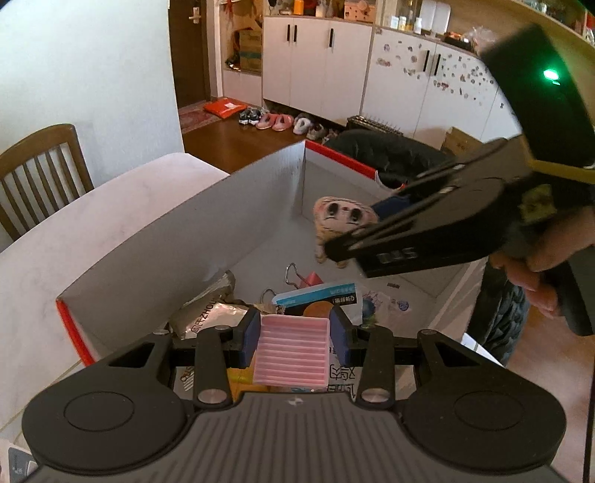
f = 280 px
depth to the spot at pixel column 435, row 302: 0.272 metres.
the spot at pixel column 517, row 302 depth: 0.326 metres.
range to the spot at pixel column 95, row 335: 0.175 metres.
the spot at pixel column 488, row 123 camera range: 1.174 metres.
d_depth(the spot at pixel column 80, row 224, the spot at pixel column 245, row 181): 0.082 metres.
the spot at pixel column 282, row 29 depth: 1.677 metres.
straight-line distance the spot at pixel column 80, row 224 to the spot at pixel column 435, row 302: 0.491 metres.
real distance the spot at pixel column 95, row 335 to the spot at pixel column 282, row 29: 2.315 metres.
